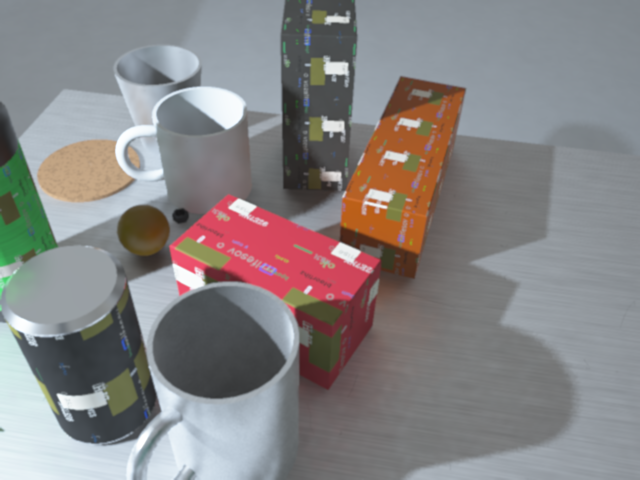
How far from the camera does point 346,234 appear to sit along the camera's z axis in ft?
1.655

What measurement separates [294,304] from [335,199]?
209mm

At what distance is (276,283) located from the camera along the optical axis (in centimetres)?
40.8

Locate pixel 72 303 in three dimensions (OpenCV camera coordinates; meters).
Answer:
(-0.131, 0.034, 0.329)

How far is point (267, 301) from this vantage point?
35.3 centimetres

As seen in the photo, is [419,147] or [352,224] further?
[419,147]

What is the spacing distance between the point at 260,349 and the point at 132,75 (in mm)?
356

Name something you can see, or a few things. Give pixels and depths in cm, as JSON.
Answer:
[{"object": "box", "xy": [402, 175], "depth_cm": 50.1}]

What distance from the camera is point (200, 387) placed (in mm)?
408

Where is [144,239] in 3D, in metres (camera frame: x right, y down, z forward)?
(-0.141, 0.000, 0.498)

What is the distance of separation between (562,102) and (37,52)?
1.901 metres

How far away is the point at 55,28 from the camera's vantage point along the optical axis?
2.435m

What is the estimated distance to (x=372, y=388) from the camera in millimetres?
438

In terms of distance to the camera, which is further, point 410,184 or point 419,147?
point 419,147

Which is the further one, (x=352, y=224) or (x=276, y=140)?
(x=276, y=140)

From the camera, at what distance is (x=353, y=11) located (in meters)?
0.520

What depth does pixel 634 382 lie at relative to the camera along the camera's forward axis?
447 mm

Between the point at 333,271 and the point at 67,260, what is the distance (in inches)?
6.55
